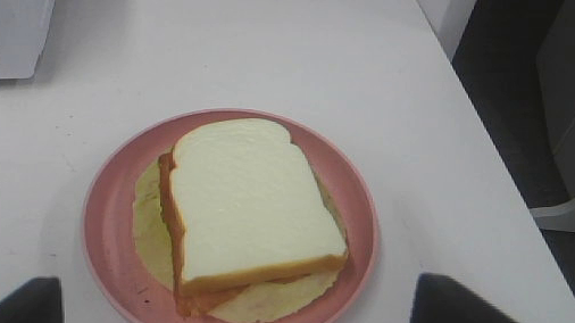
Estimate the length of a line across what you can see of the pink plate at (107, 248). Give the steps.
Actual size ≈ 20.4 cm
Edges: (84, 232), (378, 232)
Size in pixels = 378 - 84 = 294 px
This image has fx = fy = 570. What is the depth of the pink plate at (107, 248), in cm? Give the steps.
Distance from the camera = focal length * actual size / size in pixels = 570 * 20.4 / 294 = 39.6 cm
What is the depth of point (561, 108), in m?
1.489
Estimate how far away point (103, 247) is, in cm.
39.6
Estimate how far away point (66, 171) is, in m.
0.459
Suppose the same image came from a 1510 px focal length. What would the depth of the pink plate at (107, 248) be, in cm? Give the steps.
Distance from the camera = focal length * actual size / size in pixels = 1510 * 20.4 / 294 = 104.8 cm
